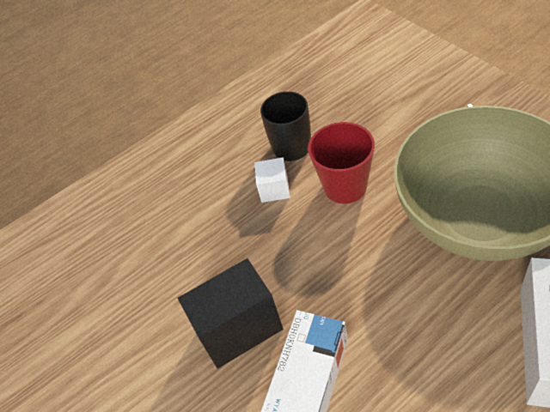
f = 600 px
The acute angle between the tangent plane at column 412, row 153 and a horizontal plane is 72 deg.
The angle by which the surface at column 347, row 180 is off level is 81 deg.
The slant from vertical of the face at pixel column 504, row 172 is 52 deg.
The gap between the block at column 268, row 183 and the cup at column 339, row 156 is 38 millimeters.
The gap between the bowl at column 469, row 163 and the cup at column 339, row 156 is 27 millimeters.
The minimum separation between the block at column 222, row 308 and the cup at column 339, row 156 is 139 millimeters.
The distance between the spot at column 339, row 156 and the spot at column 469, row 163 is 155 millimeters.
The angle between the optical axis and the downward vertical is 38 deg.
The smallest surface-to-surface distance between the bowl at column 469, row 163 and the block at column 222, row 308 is 165 millimeters.
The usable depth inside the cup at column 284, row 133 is 64 millimeters.
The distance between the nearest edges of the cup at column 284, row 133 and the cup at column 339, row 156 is 34 millimeters.
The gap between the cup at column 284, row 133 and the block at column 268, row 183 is 22 millimeters.
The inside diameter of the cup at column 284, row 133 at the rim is 56 millimeters.
